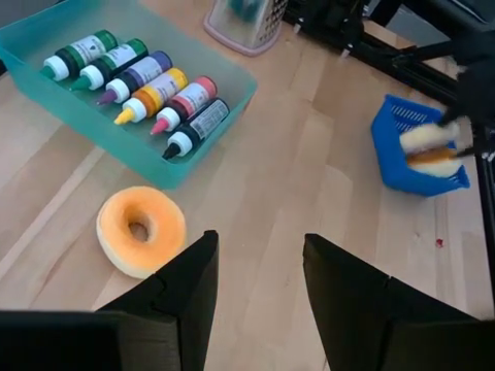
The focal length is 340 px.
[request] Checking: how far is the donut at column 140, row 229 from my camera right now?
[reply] 0.344 m
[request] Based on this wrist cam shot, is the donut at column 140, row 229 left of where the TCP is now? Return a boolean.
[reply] true
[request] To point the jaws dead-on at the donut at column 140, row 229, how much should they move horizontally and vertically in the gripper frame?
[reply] left 0.102 m / down 0.101 m
